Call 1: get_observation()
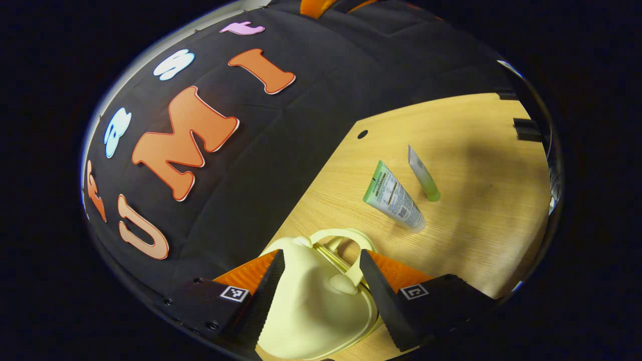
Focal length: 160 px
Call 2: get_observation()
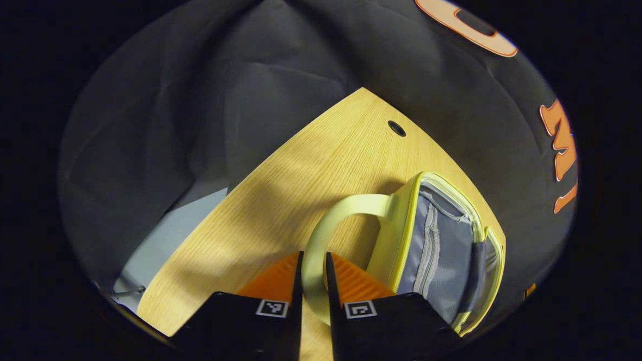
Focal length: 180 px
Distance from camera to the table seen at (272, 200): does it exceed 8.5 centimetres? Yes.
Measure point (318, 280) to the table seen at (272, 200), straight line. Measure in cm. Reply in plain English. About 10.4 centimetres apart.
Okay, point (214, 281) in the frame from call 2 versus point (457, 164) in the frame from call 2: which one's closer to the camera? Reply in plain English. Point (214, 281) in the frame from call 2, I think.
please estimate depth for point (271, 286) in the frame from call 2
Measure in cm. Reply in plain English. The depth is 8.2 centimetres.
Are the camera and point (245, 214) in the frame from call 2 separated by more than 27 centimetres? No.
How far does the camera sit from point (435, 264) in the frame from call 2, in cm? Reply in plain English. Its depth is about 17.4 centimetres.
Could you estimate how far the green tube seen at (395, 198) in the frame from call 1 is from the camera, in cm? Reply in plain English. About 17.1 centimetres from the camera.
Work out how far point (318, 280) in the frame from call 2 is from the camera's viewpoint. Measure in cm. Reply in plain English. Around 10.8 centimetres.
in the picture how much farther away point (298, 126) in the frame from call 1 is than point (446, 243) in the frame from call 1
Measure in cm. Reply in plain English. by 42.6 centimetres
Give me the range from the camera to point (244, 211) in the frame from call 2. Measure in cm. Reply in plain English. About 15.8 centimetres.
